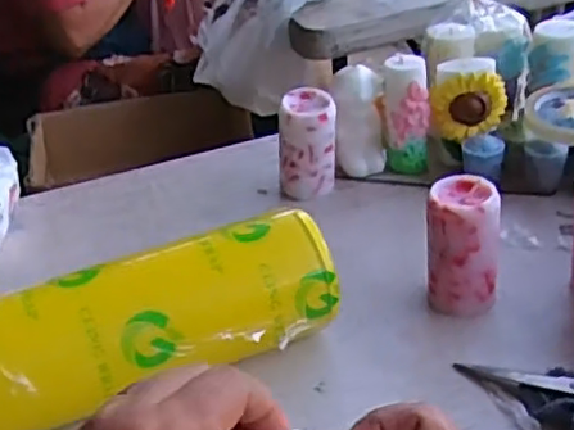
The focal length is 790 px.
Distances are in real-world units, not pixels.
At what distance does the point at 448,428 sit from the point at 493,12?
576 millimetres

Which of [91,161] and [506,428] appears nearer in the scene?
[506,428]

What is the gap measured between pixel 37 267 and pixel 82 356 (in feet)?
0.734

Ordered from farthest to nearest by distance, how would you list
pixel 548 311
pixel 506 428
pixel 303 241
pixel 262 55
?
pixel 262 55
pixel 548 311
pixel 303 241
pixel 506 428

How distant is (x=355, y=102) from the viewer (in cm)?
73.5

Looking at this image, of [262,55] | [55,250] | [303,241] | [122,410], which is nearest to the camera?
[122,410]

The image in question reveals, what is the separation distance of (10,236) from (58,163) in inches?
29.69

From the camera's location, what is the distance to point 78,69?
1.516m

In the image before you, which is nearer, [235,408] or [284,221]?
[235,408]

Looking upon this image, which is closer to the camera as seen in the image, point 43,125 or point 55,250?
point 55,250

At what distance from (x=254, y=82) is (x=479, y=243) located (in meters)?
0.799

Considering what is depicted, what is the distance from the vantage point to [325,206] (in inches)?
28.88

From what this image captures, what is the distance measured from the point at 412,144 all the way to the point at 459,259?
0.215 m

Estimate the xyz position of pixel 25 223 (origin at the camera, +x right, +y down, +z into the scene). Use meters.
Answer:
(-0.247, 0.009, 0.748)

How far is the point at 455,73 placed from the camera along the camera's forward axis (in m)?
0.727

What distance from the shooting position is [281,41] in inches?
48.31

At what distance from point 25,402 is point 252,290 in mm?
157

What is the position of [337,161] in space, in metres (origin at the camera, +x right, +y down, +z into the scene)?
(0.048, -0.052, 0.766)

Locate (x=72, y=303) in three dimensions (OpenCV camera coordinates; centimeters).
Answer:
(-13.4, 5.6, 49.7)

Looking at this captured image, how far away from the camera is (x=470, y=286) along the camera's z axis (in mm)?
576

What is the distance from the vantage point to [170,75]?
1.451 meters

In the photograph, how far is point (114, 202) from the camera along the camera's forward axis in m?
0.777

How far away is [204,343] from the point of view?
513 millimetres
